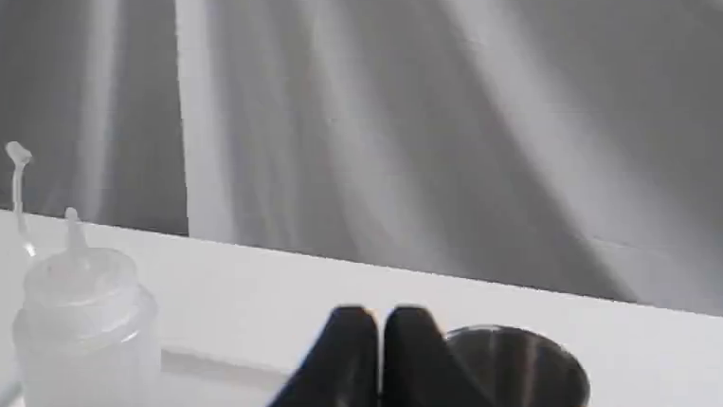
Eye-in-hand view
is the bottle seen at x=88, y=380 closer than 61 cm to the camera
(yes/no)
yes

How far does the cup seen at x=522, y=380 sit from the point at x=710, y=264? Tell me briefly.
They're about 68.4 cm apart.

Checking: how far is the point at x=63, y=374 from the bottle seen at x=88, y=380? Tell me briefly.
approx 1.3 cm

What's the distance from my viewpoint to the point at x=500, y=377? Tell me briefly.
It's roughly 46.8 cm from the lens.

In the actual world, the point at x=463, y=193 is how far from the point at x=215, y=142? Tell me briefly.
Close to 34.6 cm.

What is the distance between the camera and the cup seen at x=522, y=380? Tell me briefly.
Its depth is about 46.1 cm.

